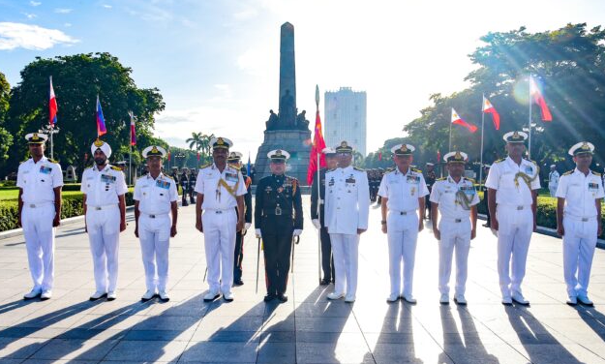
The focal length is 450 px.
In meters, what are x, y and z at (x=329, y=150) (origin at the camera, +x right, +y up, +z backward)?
(0.41, 0.48, -6.88)

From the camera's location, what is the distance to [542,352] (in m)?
4.50

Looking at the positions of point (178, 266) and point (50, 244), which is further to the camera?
point (178, 266)

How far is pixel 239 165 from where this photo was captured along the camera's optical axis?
25.9 ft

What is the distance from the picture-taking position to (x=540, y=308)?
5953 millimetres

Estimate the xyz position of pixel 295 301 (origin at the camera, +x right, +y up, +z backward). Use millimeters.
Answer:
(-97, -1620, -6165)

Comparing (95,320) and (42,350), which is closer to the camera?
(42,350)

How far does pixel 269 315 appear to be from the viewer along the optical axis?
5542 mm

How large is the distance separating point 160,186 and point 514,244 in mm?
4793

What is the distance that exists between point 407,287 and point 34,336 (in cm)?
450

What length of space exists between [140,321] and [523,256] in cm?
490

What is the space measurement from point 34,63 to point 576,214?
3837 cm

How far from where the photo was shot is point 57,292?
251 inches

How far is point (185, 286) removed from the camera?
690cm

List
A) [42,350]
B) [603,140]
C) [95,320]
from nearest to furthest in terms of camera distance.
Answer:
1. [42,350]
2. [95,320]
3. [603,140]

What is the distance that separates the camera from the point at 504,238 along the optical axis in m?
6.14

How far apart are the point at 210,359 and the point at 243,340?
0.54 meters

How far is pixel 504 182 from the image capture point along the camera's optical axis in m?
6.15

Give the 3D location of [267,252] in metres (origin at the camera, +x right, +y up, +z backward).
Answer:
(-0.47, -0.94, -6.09)

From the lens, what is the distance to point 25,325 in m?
5.01

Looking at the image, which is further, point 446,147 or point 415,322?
point 446,147

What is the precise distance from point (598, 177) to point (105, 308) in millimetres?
6723

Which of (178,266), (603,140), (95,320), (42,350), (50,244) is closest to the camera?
(42,350)
